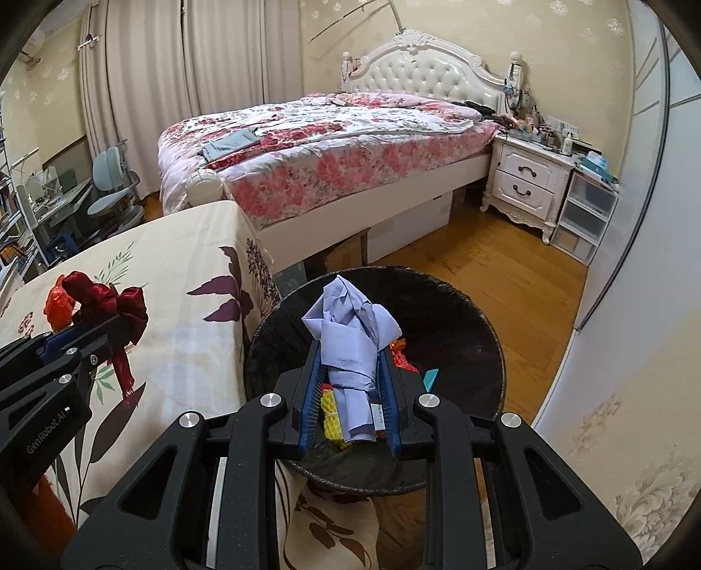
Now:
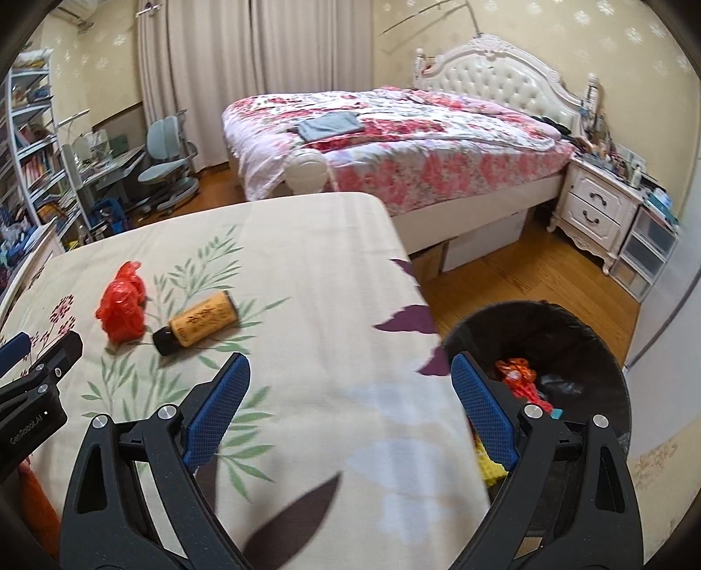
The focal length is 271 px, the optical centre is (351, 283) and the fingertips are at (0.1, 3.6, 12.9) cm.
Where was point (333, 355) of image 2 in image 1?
[159, 313]
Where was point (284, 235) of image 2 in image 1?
[159, 243]
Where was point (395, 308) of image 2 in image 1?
[207, 279]
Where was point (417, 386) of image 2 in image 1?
[201, 329]
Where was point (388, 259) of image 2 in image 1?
[218, 247]
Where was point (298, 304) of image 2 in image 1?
[152, 285]
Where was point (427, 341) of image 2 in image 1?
[220, 299]
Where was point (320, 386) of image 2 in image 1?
[148, 332]
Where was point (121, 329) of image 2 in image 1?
[58, 318]
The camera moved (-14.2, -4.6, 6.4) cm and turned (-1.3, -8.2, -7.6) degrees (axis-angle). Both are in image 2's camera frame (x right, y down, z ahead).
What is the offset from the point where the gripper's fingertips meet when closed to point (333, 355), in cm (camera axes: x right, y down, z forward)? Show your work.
Same point in image 1: (159, 313)
Lens distortion: too large to triangulate
Estimated depth ≈ 17.2 cm
Right of the camera = (x - centre x) × depth / focal length = (333 - 351) × 17.2 / 271 = -1.1 cm
Down from the camera = (y - centre y) × depth / focal length = (355 - 283) × 17.2 / 271 = 4.6 cm
Offset = (right, down, depth) - fingertips = (-1.1, 4.6, 17.2) - (0.1, 3.6, 12.9) = (-1.2, 1.0, 4.3) cm
Between the fingers? no
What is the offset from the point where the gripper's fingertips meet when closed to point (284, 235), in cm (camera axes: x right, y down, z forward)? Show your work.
Same point in image 1: (159, 243)
Lens distortion: too large to triangulate
Estimated depth ≈ 27.6 cm
Right of the camera ≈ -7.1 cm
Down from the camera ≈ -5.0 cm
Offset = (right, down, depth) - fingertips = (-7.1, -5.0, 27.6) - (0.1, 3.6, 12.9) = (-7.2, -8.6, 14.7) cm
Between the fingers? no
